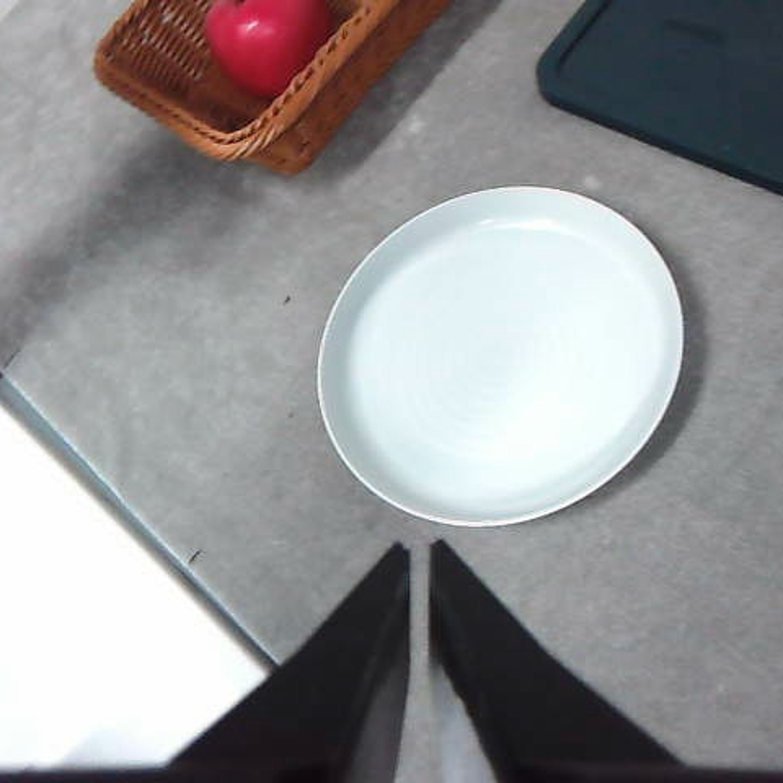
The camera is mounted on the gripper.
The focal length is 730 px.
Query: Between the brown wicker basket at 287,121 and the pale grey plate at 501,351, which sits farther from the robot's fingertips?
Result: the brown wicker basket
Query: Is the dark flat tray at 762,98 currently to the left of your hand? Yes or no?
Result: no
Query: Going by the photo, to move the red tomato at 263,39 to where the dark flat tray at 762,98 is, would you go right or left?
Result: right
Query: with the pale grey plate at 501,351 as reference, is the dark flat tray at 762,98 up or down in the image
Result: up
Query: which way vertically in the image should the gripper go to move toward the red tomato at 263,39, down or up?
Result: up
